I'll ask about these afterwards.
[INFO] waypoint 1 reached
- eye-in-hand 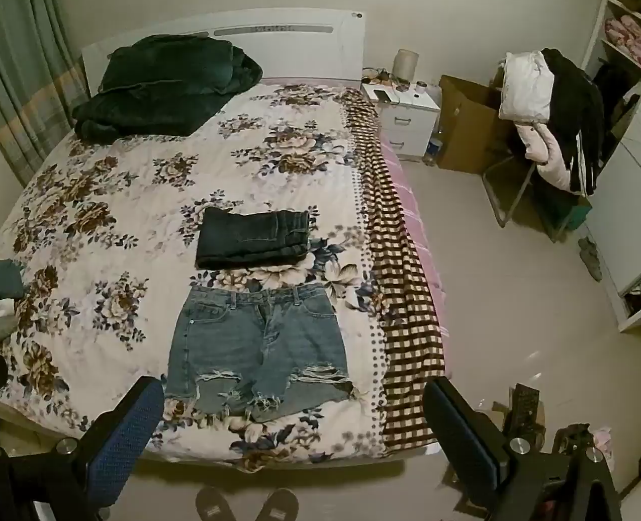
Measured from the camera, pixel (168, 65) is 113 cm away.
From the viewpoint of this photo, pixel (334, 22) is 137 cm away.
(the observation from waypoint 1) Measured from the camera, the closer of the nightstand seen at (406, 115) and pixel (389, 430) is pixel (389, 430).
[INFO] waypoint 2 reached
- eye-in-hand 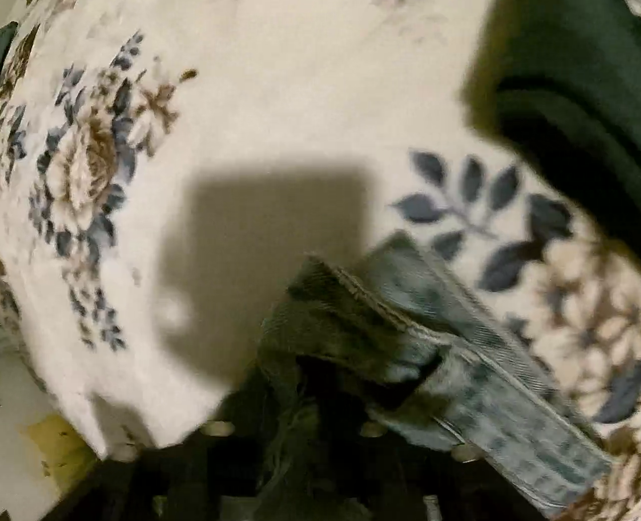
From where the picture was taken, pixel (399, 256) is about 13 cm away.
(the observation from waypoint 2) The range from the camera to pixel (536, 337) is 12 cm.
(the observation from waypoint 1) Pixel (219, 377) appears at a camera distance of 62 cm.
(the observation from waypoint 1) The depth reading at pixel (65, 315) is 65 cm.
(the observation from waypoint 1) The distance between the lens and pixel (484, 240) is 159 cm.
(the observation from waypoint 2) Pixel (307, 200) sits 15 cm from the camera.
